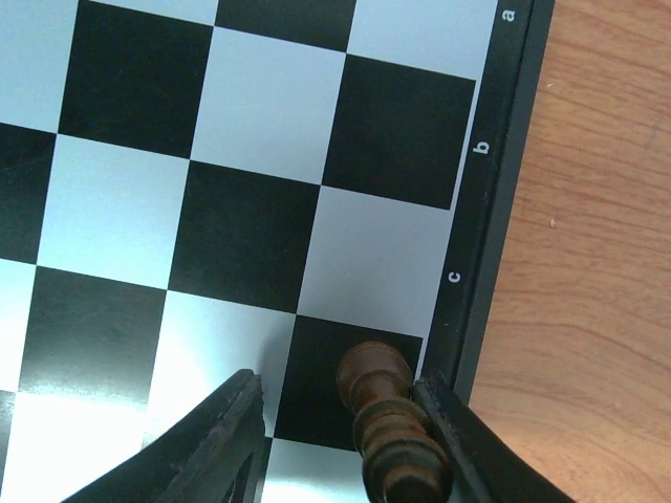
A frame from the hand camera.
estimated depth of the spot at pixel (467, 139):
99mm.
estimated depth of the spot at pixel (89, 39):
95mm.
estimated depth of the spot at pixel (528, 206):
117mm.
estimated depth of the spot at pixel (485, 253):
100mm.
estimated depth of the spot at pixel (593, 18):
113mm.
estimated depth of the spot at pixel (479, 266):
100mm.
